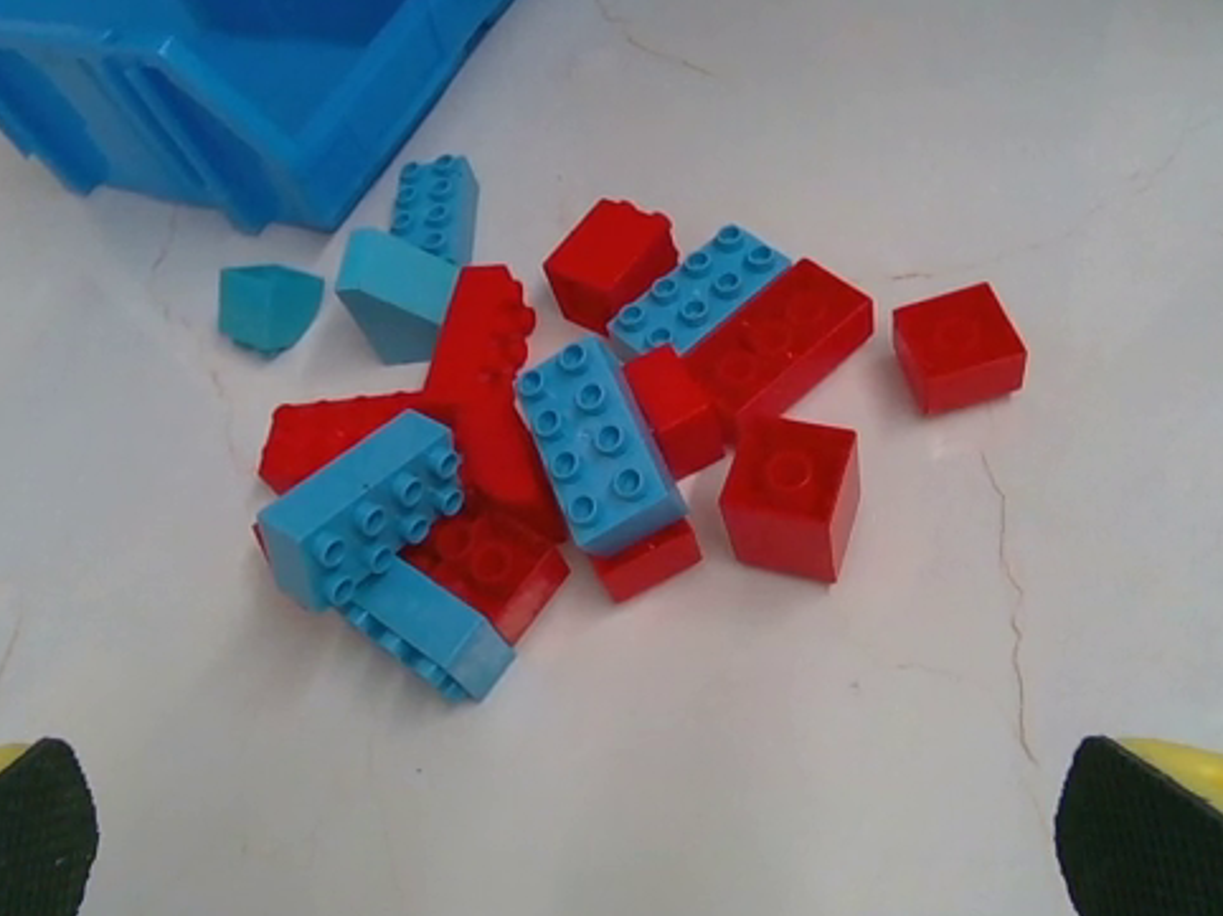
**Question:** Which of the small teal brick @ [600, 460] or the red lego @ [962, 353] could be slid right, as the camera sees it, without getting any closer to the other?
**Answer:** The red lego

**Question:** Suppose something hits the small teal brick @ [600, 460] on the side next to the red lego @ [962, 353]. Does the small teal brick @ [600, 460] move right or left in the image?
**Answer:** Left

